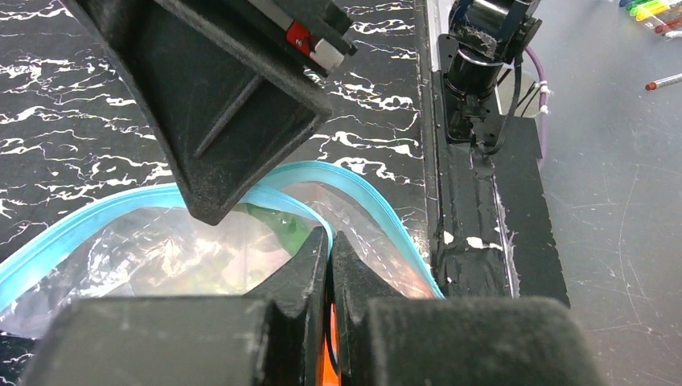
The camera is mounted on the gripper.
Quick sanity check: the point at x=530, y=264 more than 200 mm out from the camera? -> yes
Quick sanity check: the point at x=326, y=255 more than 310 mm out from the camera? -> no
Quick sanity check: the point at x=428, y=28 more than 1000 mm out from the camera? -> no
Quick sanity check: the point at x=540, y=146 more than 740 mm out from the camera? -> no
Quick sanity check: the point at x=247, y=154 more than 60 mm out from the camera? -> yes
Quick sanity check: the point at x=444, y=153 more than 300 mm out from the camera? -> yes
